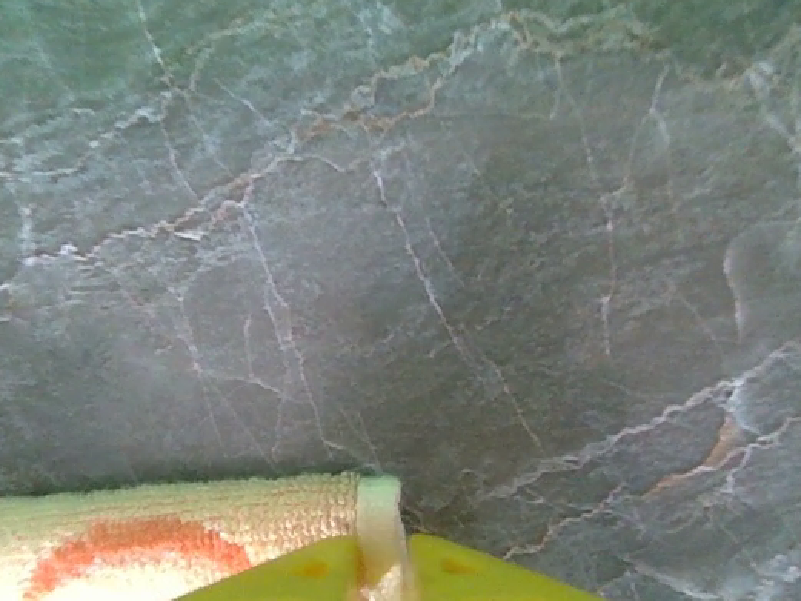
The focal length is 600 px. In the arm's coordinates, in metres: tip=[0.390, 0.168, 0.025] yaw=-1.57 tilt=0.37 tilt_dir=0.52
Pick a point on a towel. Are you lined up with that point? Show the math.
Towel: at (3, 589)
Spot straight below the gripper: (383, 563)
Offset right in the image ~ -0.067 m
Offset up in the image ~ -0.010 m
Image right, in the arm's axes = (cos(yaw), sin(yaw)) = (cos(-1.57), sin(-1.57)) = (0.001, -1.000)
Image up, in the arm's axes = (-sin(yaw), cos(yaw)) = (1.000, 0.001)
Move = offset right * image right + offset up * image up = -0.067 * (0.001, -1.000) + (-0.010) * (1.000, 0.001) = (-0.010, 0.067) m
Target = tip + move = (0.390, 0.168) + (-0.010, 0.067) = (0.380, 0.235) m
Distance to move = sqrt((-0.010)**2 + 0.067**2) = 0.068 m
Lined up (within 0.02 m)? 0.068 >= 0.02, so no
